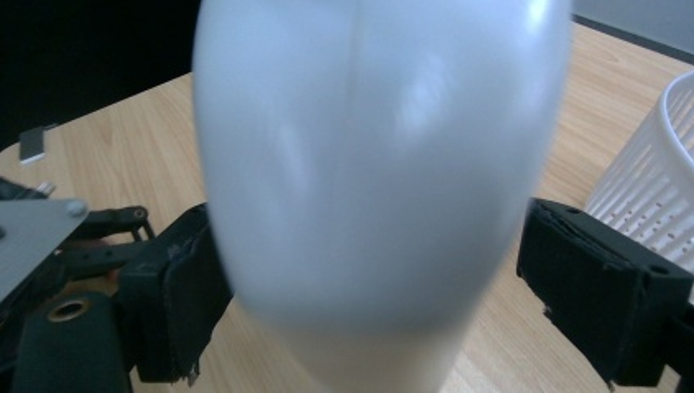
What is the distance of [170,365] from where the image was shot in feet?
0.218

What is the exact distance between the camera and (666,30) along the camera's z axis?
1245mm

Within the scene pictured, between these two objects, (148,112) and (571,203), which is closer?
(571,203)

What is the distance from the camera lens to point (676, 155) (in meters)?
0.162

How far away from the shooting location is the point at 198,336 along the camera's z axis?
0.241 ft

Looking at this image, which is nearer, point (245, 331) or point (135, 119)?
point (245, 331)

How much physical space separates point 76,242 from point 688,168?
30.0 centimetres

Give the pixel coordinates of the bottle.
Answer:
[369, 163]

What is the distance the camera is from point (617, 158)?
0.209 metres

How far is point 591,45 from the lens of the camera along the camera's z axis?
1.249 feet

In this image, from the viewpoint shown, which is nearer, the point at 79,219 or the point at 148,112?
the point at 79,219

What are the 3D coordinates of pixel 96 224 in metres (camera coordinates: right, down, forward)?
(-0.133, 0.015, 0.188)

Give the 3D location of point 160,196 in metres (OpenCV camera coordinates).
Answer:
(-0.154, 0.000, 0.294)

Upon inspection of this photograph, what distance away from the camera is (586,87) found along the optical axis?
1.103ft

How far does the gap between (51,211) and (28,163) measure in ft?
0.903

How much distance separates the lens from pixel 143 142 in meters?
0.339

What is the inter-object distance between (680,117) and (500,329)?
16.5 cm
